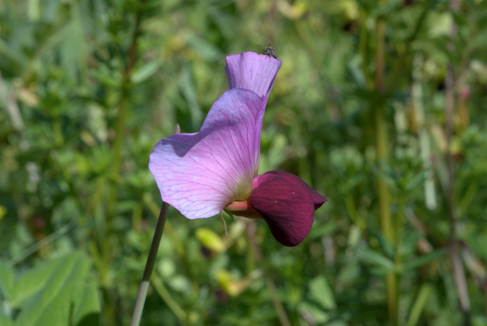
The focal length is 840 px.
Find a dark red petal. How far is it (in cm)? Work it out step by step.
Pixel: (284, 209)
Endpoints: (264, 181), (304, 237)
Apparent size = sqrt((304 - 264)^2 + (237 - 181)^2) = 69 px
True size: about 1.1 cm
Distance from the camera = focal length * true size / apparent size = 840 * 1.1 / 69 = 13.4 cm
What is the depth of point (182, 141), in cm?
12.0
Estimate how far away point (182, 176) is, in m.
0.122
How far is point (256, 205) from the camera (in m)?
0.129
